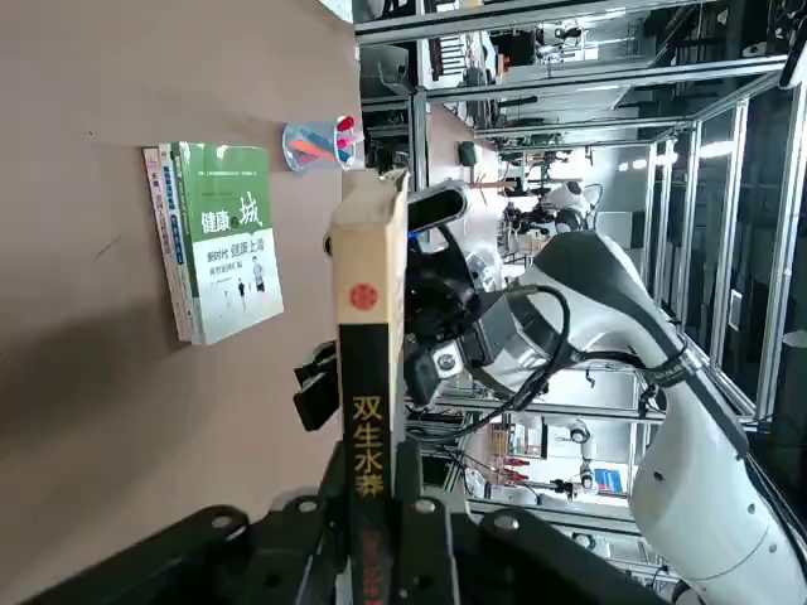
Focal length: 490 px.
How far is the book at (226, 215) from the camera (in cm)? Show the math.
Actual size ≈ 23.7 cm
Edge pixels: (218, 145), (240, 331)
Size in the image = √((240 − 218)² + (331 − 145)²) = 187 px
Depth = focal length × actual size / size in the image = 490 × 23.7 / 187 = 62.1 cm
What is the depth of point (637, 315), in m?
0.38
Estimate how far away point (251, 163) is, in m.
0.66
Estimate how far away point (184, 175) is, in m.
0.55
